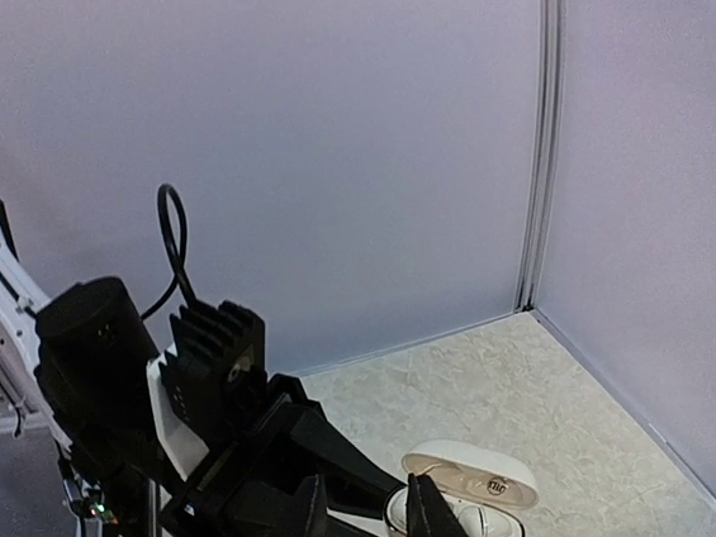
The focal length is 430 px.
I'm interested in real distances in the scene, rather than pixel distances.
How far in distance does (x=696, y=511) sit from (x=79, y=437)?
2.293ft

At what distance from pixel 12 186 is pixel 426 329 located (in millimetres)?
751

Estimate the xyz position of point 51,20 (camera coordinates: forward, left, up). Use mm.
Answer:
(385, 385, 311)

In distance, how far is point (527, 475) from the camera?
0.435 ft

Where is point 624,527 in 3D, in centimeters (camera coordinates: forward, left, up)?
(40.9, -33.9, -33.0)

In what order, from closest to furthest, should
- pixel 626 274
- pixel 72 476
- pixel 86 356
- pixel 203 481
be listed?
pixel 203 481, pixel 86 356, pixel 72 476, pixel 626 274

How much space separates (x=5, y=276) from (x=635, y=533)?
2.430ft

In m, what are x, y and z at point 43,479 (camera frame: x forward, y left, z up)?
(0.506, 0.503, -0.336)

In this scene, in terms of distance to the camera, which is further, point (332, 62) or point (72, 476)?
point (332, 62)

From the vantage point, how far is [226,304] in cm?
13.8

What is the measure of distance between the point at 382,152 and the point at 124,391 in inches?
19.90

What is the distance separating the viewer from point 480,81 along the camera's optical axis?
23.90 inches

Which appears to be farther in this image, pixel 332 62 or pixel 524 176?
pixel 524 176

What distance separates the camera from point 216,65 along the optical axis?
0.49m

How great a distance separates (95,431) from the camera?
0.784 ft

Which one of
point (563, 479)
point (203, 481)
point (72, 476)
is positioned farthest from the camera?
point (563, 479)

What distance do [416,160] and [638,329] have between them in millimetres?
435

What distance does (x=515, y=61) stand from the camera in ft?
1.98

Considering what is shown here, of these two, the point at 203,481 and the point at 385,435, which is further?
the point at 385,435

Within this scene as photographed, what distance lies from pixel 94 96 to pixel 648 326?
833mm

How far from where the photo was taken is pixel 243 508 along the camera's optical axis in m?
0.15

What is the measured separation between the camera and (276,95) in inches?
21.01

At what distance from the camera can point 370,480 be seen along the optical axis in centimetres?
16.3
